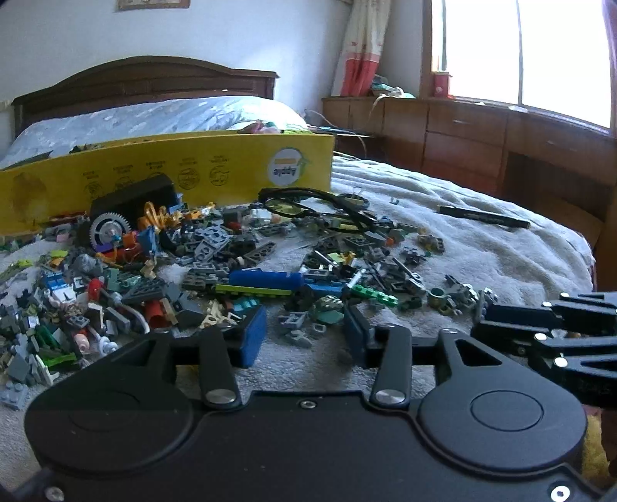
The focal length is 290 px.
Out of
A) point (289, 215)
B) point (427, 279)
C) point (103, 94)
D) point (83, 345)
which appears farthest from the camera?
point (103, 94)

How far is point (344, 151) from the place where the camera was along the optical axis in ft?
5.28

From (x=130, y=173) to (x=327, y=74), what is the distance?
8.161 ft

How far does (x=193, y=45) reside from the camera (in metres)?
1.65

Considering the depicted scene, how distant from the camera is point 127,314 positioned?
14.3 cm

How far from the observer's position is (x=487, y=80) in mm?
1477

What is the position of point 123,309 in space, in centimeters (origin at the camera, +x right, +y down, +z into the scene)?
(-11.0, 4.0, 14.4)

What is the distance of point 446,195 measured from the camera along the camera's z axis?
0.48 metres

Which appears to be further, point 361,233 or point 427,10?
point 427,10

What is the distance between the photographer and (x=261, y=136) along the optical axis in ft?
1.14

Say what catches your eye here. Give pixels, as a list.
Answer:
- long yellow cardboard box [174, 170]

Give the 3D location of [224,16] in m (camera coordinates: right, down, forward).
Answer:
(-0.643, -1.763, 1.648)

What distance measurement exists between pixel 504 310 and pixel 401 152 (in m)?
1.73

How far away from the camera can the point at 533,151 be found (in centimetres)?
97.4

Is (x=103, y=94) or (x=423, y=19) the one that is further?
(x=423, y=19)

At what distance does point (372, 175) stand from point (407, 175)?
0.442 feet

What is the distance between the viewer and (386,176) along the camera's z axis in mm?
569

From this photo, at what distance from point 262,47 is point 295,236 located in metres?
2.29
